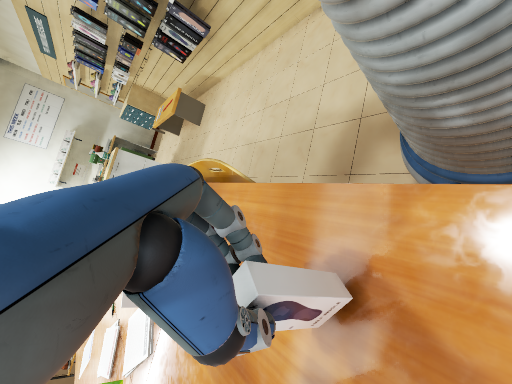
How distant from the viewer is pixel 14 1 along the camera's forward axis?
270.3cm

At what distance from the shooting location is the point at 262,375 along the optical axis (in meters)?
0.411

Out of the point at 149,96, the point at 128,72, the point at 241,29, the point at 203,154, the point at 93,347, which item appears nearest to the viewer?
the point at 93,347

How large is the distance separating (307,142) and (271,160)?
1.186 feet

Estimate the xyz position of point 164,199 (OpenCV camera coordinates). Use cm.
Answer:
(-5.0, 0.4, 12.7)

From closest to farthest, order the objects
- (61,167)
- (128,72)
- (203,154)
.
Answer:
(203,154) → (128,72) → (61,167)

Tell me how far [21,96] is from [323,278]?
21.336ft

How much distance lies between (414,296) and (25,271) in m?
0.338

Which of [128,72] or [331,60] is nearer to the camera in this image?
[331,60]

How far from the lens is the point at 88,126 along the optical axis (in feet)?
16.806

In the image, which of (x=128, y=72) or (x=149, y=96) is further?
(x=149, y=96)

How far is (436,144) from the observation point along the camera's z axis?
599 millimetres

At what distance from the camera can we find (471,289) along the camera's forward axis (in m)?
0.236

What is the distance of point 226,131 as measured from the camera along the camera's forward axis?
2.688 m

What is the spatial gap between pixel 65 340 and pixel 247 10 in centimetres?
262.5

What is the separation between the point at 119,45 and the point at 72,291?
12.103 feet

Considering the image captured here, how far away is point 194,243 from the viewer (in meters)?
0.117

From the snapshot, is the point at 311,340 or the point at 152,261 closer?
the point at 152,261

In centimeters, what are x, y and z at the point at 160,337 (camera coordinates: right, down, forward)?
(-31.9, 48.6, 78.1)

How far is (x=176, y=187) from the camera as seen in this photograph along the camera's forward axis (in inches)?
5.70

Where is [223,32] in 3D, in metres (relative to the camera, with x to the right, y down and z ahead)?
(-0.335, -1.646, 2.413)

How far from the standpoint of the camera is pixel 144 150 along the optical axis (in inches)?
217.67

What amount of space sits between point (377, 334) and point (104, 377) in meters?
1.468
